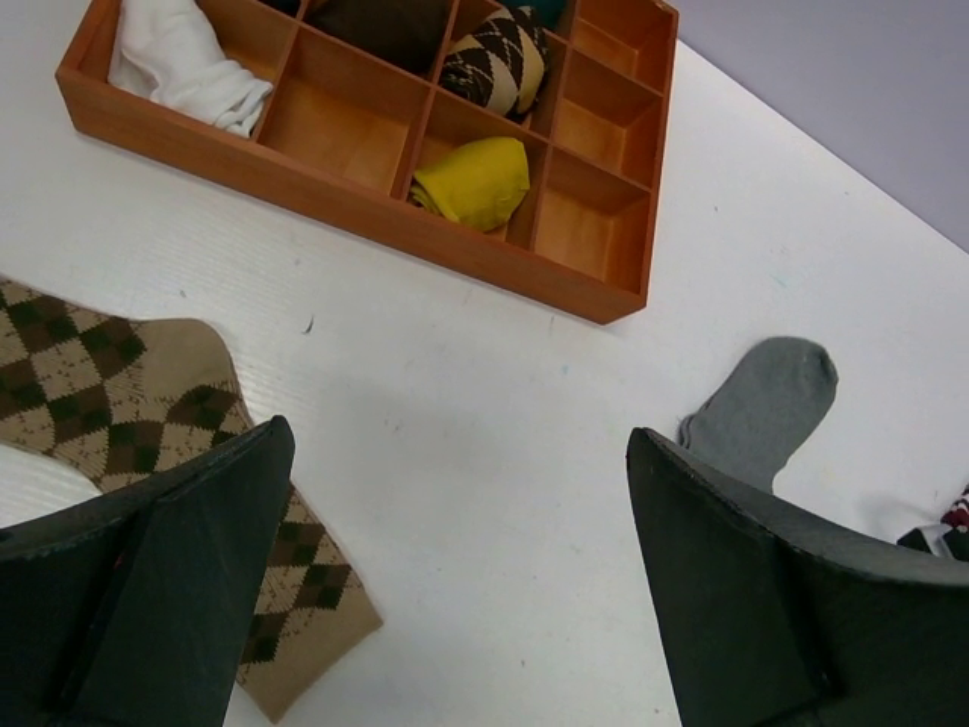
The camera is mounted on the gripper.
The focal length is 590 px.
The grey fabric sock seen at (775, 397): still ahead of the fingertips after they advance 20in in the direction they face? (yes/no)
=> no
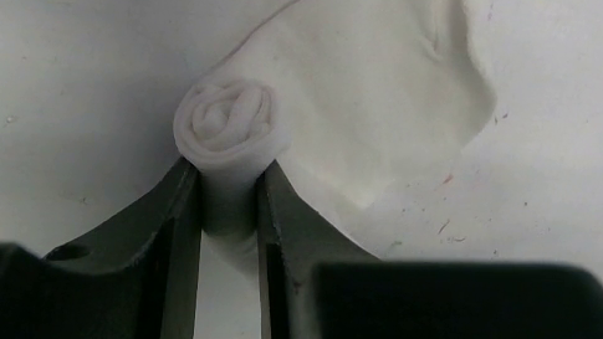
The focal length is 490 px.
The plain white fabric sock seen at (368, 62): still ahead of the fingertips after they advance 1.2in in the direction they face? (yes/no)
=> yes
